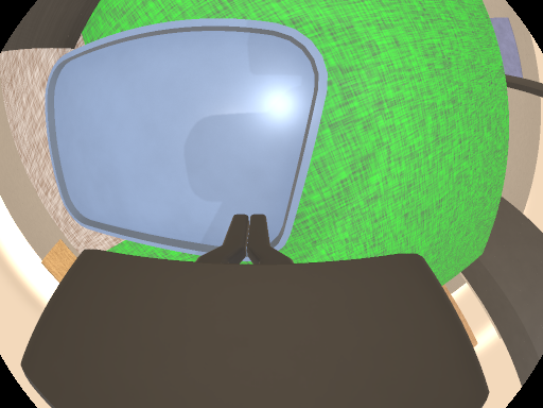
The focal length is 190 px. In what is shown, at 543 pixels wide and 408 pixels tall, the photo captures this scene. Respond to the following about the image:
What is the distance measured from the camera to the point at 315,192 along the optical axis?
0.160m

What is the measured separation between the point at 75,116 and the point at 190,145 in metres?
0.137

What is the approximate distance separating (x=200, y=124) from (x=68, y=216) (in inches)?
9.75

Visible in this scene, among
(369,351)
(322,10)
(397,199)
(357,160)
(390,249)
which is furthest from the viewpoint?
(390,249)

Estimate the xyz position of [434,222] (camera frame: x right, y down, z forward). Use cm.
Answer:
(21.0, 2.4, 18.6)

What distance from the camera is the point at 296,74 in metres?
0.109

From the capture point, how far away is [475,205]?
17.8 cm

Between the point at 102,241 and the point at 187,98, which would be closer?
the point at 187,98

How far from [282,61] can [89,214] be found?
25.5 centimetres

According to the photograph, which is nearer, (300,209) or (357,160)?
(357,160)

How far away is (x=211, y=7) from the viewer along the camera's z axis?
8.1 centimetres

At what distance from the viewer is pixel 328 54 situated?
10.3cm

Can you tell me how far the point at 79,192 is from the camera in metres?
0.143

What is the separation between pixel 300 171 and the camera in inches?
5.30

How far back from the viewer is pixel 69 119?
0.102m

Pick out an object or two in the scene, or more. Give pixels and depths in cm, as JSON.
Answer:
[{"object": "tray", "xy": [186, 130], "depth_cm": 12.5}]

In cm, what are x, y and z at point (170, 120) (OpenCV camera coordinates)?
(-7.5, -6.2, 12.0)

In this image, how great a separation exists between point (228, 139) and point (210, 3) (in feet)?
0.359
